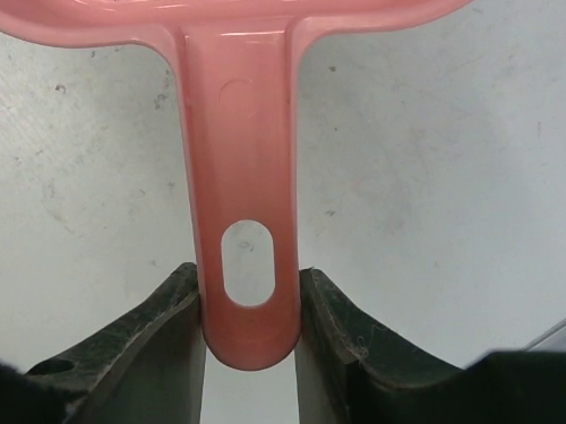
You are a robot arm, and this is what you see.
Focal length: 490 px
### Jaw opening for the dustpan handle?
25 mm.

### Tell me the actual length of the dustpan handle.
1: 134 mm
2: 209 mm
3: 86 mm
3

### I'm wondering how far the dustpan handle at x=234, y=66 is from the pink dustpan at x=229, y=8.
1: 24 mm
2: 12 mm
3: 50 mm
1

### What is the distance between the camera and the dustpan handle?
1: 309 mm
2: 511 mm
3: 187 mm
4: 113 mm
4

